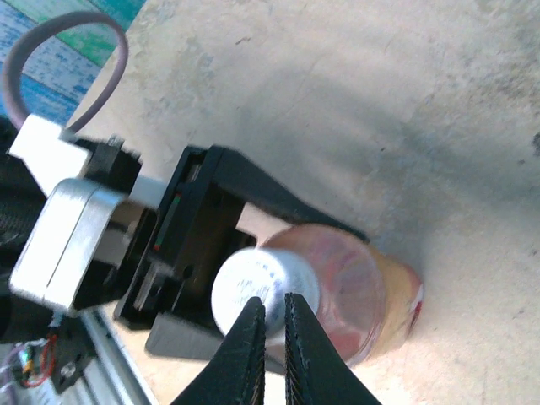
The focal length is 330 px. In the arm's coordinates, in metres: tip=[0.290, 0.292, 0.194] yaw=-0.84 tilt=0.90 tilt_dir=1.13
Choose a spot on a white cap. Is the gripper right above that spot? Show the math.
White cap: pixel (263, 273)
Going straight down, the gripper lands at: (279, 313)
Gap right in the picture ≈ -0.006 m
Gap up in the picture ≈ 0.012 m
Picture right, in the arm's axes = (cos(yaw), sin(yaw)) = (cos(-0.84), sin(-0.84)) = (0.667, -0.745)
Picture up, in the arm's axes = (-sin(yaw), cos(yaw)) = (0.745, 0.667)
Move = gap right · picture right + gap up · picture up = -0.006 · (0.667, -0.745) + 0.012 · (0.745, 0.667) = (0.005, 0.012) m
New position = tip + move = (0.290, 0.292) + (0.005, 0.012) = (0.295, 0.304) m
Length of the move = √(0.005² + 0.012²) = 0.013 m
Lined up (within 0.02 m)? 0.013 < 0.02, so yes
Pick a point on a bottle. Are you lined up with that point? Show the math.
Bottle: pixel (363, 295)
Going straight down, the gripper lands at: (279, 313)
Gap right in the picture ≈ 0.015 m
Gap up in the picture ≈ 0.006 m
Picture right, in the arm's axes = (cos(yaw), sin(yaw)) = (cos(-0.84), sin(-0.84)) = (0.667, -0.745)
Picture up, in the arm's axes = (-sin(yaw), cos(yaw)) = (0.745, 0.667)
Move = gap right · picture right + gap up · picture up = 0.015 · (0.667, -0.745) + 0.006 · (0.745, 0.667) = (0.014, -0.007) m
New position = tip + move = (0.290, 0.292) + (0.014, -0.007) = (0.304, 0.285) m
Length of the move = √(0.014² + (-0.007)²) = 0.016 m
Lined up (within 0.02 m)? 0.016 < 0.02, so yes
